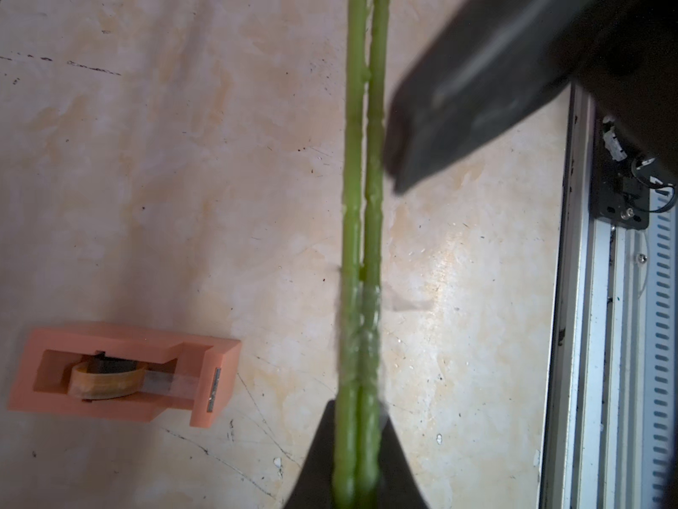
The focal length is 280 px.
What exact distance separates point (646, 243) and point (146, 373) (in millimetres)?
499

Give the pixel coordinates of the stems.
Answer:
[359,175]

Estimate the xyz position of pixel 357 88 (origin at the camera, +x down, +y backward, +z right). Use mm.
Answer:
(-38, -69, 5)

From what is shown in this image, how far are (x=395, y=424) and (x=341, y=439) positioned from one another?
0.734ft

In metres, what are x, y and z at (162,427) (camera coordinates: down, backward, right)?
(0.126, -0.231, -0.136)

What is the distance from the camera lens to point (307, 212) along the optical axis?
267 millimetres

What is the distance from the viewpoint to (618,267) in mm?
301

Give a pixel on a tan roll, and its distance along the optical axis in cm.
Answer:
(106, 381), 17.6 cm

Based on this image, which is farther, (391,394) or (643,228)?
(643,228)

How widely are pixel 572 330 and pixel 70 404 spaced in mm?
415

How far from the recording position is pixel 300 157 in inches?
10.73

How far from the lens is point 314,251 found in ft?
0.86

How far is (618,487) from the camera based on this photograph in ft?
0.88

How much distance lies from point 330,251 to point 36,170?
245 mm

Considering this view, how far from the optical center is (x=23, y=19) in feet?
0.84

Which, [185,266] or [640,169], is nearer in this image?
[185,266]

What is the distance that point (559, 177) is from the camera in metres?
0.31

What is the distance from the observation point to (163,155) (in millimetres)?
257

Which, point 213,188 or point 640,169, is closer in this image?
point 213,188
